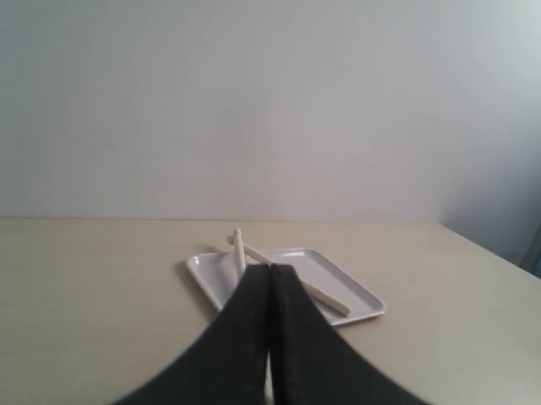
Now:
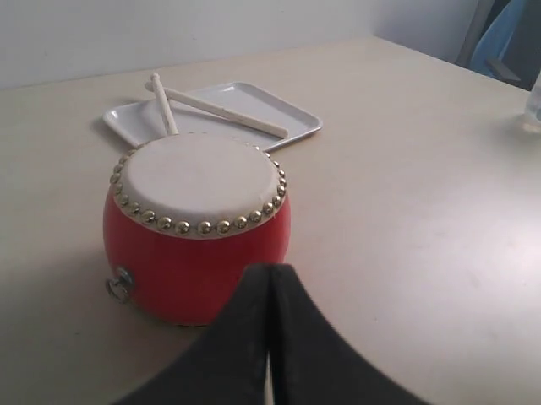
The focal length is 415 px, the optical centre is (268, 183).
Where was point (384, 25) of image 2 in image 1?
[451, 215]
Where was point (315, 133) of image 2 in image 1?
[379, 317]
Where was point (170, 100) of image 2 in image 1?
[246, 256]
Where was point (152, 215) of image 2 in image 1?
hidden
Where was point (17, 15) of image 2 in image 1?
[142, 165]
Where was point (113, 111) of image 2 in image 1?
[195, 257]
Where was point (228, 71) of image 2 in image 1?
[300, 234]
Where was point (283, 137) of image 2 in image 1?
[346, 315]
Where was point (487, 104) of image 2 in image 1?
out of view
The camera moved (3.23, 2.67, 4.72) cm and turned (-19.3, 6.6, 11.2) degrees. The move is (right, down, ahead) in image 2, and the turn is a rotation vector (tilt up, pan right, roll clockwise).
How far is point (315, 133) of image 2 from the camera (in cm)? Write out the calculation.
Same point in image 1: (379, 317)
Lens distortion: small
Corrected for the turn = (379, 317) rotated by (19.3, -6.6, -11.2) degrees = (335, 154)
Parallax in y = 154 - 133 = 21 px
Pixels from centre = 154 - 183 = -29 px
Depth = (focal length × move down - pixels from centre × move ahead) / parallax = (415 × 2.67 - (-29) × 4.72) / 21 = (1108.05 - (-136.88)) / 21 = 1244.93 / 21 = 59.3 cm
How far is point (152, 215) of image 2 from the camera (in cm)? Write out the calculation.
Same point in image 1: hidden, so can't triangulate
Depth by eye ≈ 25.4 cm
